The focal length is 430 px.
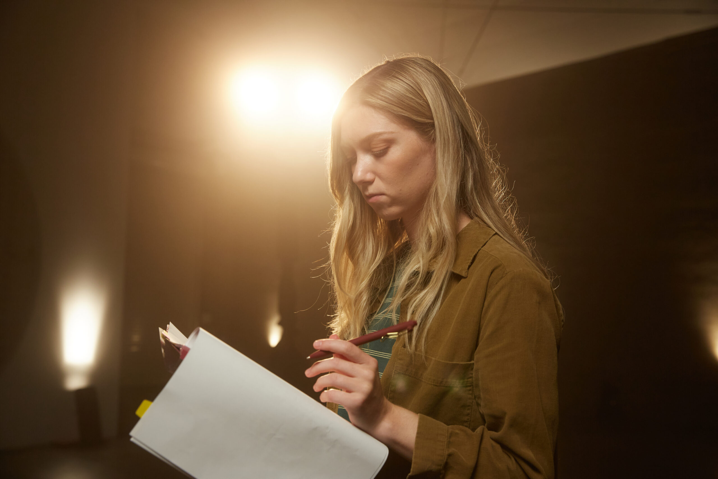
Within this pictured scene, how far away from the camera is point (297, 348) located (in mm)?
1995

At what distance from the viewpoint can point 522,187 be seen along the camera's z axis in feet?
6.20

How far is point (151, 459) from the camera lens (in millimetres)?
1885

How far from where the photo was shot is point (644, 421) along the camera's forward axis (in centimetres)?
161

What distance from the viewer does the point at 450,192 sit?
30.4 inches

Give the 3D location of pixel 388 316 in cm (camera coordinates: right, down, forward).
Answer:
(6, 15, 85)

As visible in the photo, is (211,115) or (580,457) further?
(211,115)

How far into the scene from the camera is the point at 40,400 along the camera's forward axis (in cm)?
191

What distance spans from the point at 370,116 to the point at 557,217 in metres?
1.30

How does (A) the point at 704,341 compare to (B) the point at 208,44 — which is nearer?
(A) the point at 704,341

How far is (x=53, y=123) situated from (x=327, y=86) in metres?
1.29

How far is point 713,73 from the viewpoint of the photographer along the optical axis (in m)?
1.63

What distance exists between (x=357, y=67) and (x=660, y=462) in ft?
6.84

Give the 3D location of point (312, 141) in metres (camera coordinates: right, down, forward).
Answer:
(-0.23, -0.48, 2.11)

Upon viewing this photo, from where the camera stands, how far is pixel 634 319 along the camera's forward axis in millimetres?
1642

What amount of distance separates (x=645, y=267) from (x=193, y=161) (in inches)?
78.4

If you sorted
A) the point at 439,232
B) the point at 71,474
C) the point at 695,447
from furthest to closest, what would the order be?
1. the point at 71,474
2. the point at 695,447
3. the point at 439,232

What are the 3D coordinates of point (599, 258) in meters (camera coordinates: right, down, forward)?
(0.96, 0.08, 1.71)

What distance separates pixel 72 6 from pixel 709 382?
3150 millimetres

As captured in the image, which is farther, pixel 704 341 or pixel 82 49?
pixel 82 49

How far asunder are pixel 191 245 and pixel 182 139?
515 mm

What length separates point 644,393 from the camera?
63.4 inches

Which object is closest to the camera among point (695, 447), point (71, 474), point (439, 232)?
point (439, 232)
